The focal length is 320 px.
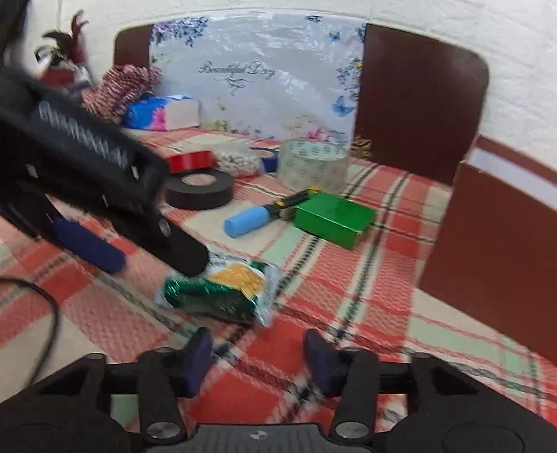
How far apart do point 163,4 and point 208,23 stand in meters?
0.173

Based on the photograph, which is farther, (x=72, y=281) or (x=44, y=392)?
(x=72, y=281)

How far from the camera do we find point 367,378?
76 mm

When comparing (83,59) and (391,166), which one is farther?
(83,59)

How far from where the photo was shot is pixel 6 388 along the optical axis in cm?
10.9

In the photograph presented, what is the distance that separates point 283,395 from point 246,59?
58.6 centimetres

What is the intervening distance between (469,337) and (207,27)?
0.680m

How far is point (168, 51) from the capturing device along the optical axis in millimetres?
622

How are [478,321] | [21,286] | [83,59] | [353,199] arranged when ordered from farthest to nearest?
[83,59]
[353,199]
[478,321]
[21,286]

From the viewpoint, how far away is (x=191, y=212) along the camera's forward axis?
30.7 centimetres

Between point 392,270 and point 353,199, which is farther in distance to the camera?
point 353,199

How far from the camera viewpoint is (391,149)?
20.30 inches

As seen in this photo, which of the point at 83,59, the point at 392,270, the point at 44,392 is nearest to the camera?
the point at 44,392

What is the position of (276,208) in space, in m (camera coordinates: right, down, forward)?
(-0.002, -0.018, 0.307)

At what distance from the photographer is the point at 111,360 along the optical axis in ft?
0.483

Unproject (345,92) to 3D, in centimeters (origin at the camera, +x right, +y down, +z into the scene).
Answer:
(11.6, -23.1, 51.4)

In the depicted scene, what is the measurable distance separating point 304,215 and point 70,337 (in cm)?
21.5

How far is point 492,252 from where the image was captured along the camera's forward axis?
0.179 m

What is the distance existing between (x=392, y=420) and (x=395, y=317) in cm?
8.6

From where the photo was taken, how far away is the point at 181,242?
12.8 cm

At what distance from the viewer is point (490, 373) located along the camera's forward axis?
16.2cm

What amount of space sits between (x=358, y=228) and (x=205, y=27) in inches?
21.88

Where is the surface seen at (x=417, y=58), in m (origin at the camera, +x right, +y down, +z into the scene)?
(0.228, -0.277, 0.438)
